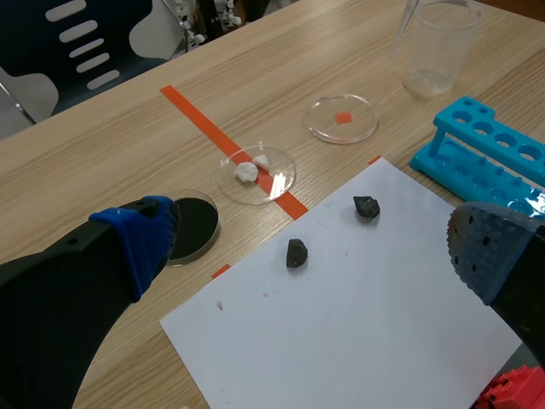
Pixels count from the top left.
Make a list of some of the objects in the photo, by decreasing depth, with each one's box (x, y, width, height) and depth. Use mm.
- dark blue chair: [0, 0, 166, 115]; 841 mm
- red plastic block: [335, 112, 18, 12]; 444 mm
- clear glass dish: [307, 95, 72, 49]; 441 mm
- white chunk: [252, 154, 17, 17]; 394 mm
- clear glass dish: [219, 145, 76, 59]; 386 mm
- white chunk: [234, 162, 24, 20]; 385 mm
- clear plastic cup: [404, 0, 79, 96]; 382 mm
- black round dish: [169, 197, 51, 68]; 356 mm
- black rock: [353, 196, 27, 22]; 340 mm
- black rock: [286, 239, 22, 29]; 318 mm
- blue test tube rack: [410, 96, 135, 124]; 314 mm
- white paper sheet: [162, 159, 358, 250]; 301 mm

